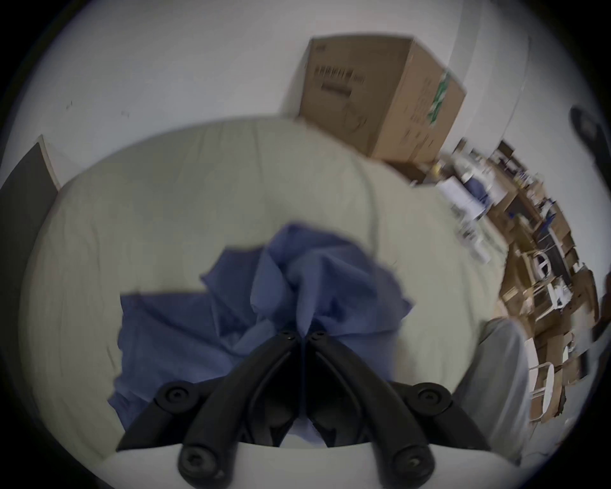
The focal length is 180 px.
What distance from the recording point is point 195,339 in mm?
162

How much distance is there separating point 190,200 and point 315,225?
256 mm

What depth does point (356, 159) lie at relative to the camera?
1.817ft

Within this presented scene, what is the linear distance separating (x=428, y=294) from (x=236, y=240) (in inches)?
13.39

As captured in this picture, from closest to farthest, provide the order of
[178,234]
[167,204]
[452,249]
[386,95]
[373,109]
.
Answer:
[178,234] < [167,204] < [452,249] < [386,95] < [373,109]

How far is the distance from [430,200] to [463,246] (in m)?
0.190

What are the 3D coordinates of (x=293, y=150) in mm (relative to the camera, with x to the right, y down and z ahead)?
(-39, -295, 512)

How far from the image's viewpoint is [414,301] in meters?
0.253

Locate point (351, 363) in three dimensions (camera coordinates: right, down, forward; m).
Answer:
(0.019, 0.050, 0.064)

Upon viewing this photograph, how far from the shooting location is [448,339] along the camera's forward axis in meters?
0.217

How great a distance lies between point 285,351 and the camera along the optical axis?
76 mm

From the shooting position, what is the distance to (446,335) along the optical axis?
221mm

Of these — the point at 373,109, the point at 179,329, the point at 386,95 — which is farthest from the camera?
the point at 373,109

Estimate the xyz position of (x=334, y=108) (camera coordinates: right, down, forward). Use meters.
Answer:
(0.125, -0.590, 0.630)

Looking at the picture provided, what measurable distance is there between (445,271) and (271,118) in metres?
0.932

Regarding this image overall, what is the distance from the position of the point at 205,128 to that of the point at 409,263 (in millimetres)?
867

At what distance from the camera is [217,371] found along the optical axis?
0.144 m

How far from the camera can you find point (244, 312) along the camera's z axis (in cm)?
19.3

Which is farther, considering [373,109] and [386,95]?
[373,109]

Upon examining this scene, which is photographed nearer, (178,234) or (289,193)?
(178,234)

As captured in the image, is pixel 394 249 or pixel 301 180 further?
pixel 301 180

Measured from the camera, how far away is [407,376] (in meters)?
0.179

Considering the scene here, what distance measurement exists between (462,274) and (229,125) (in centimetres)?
95.1
